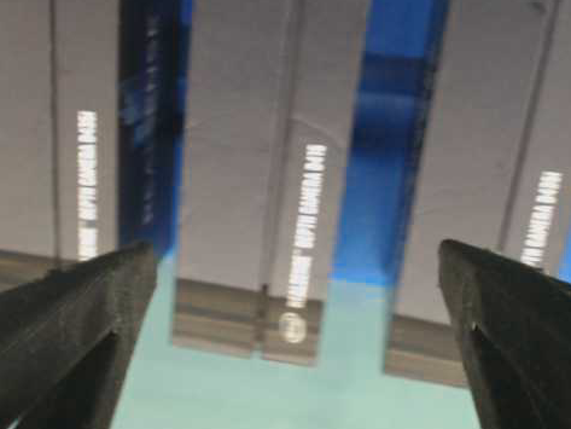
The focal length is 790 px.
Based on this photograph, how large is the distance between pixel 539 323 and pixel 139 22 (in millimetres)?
205

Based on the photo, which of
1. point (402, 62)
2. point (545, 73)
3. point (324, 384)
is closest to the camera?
point (545, 73)

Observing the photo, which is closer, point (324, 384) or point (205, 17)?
point (205, 17)

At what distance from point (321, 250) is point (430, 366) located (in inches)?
2.25

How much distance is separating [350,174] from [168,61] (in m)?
0.092

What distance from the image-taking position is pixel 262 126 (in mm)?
254

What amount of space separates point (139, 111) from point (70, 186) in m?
0.039

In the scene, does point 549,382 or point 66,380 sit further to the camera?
point 66,380

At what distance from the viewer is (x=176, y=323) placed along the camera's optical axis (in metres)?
0.281

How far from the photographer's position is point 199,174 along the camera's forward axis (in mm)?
263

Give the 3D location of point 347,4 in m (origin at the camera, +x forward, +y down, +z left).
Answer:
(0.239, -0.064, -0.019)

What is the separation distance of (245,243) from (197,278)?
2.2 centimetres

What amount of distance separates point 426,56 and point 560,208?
7.9 cm

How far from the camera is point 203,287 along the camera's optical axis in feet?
0.904

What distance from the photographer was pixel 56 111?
26.3 centimetres

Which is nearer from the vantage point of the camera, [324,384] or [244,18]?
[244,18]

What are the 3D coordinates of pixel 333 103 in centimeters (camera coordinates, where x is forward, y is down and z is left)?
(24.9, -3.5, -1.5)

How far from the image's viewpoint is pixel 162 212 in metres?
0.346

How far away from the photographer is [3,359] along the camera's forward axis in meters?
0.093

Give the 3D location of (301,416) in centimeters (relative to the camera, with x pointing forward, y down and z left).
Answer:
(36.7, 9.5, -0.7)

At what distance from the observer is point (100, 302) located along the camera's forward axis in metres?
0.123

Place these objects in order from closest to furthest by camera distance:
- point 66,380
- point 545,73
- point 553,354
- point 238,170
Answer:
point 553,354
point 66,380
point 545,73
point 238,170

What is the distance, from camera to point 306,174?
0.258 meters
